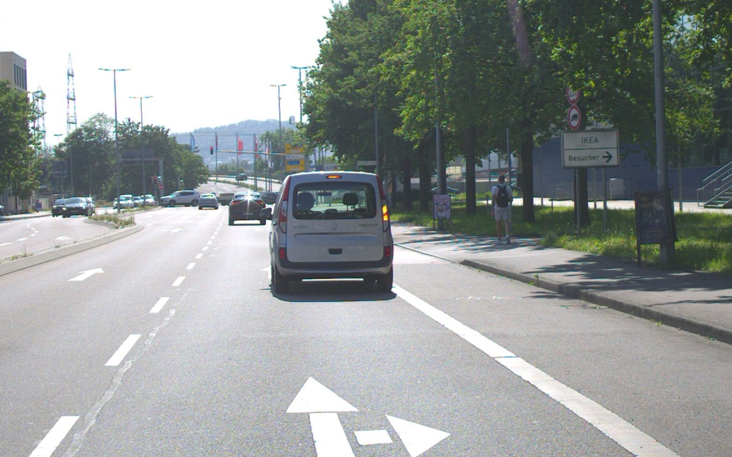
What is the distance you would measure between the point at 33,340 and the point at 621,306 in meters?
7.51

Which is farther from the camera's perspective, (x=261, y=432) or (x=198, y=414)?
(x=198, y=414)

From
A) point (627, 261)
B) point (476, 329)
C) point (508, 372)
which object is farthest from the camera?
point (627, 261)

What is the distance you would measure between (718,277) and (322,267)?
5.69 m

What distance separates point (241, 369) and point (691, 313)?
5.97 metres

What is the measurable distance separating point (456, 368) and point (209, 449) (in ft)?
13.8

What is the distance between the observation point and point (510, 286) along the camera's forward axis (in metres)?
24.0

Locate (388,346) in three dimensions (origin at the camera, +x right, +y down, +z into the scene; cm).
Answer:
(21, 111, 1471)

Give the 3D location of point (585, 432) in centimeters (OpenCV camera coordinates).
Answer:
(133, 123, 943)

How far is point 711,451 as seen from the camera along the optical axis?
8763mm

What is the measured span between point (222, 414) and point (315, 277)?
12334 mm

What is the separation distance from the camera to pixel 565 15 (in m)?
33.3

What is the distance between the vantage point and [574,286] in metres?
22.4

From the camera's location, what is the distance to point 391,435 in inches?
369

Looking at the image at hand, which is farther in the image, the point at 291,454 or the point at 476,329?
the point at 476,329

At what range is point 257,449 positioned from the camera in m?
8.99

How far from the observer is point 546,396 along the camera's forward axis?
1101 cm

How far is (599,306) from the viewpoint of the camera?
1969 cm

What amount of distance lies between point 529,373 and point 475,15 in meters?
39.2

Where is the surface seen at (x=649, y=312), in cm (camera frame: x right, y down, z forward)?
(325, 96, 1783)

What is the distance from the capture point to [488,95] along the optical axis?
2124 inches

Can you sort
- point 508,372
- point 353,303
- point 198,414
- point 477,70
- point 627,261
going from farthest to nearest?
point 477,70 > point 627,261 > point 353,303 > point 508,372 > point 198,414

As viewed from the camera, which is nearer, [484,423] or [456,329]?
[484,423]
